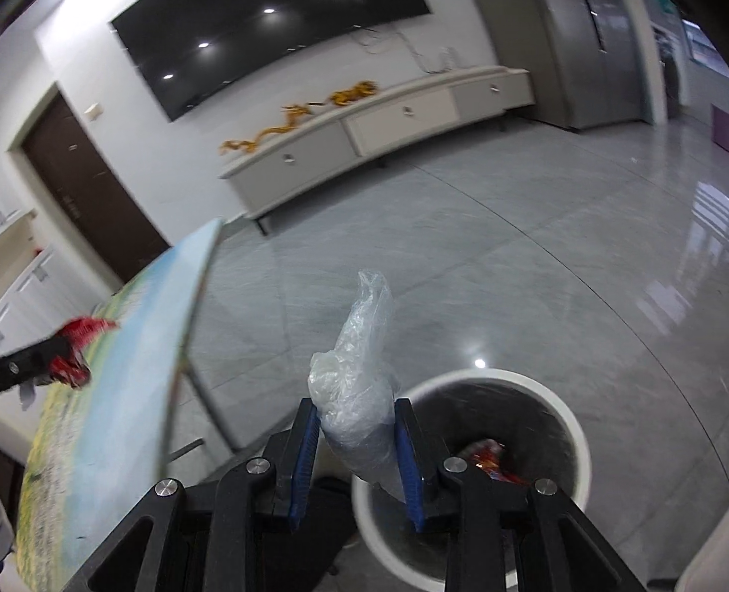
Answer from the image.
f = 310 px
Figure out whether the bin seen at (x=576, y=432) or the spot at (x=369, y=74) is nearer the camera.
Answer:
bin seen at (x=576, y=432)
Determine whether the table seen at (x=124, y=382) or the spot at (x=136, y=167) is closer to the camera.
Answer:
table seen at (x=124, y=382)
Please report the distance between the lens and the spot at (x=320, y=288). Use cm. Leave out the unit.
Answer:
102.5
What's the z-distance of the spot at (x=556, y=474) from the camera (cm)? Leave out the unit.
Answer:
25.7
